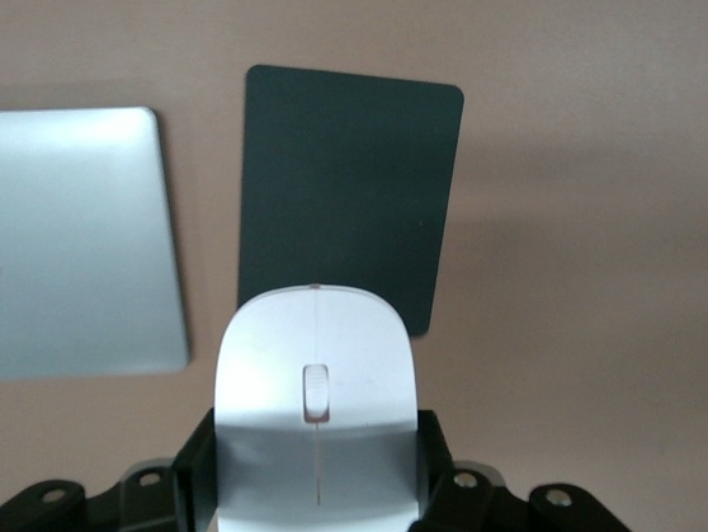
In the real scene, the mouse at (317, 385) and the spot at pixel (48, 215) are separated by 0.327 m, point to point.
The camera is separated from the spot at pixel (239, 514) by 0.140 m.
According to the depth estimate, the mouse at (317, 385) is 0.140 m from the camera.
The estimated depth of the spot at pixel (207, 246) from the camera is 0.393 m.
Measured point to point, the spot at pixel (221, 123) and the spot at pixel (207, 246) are 0.097 m apart.
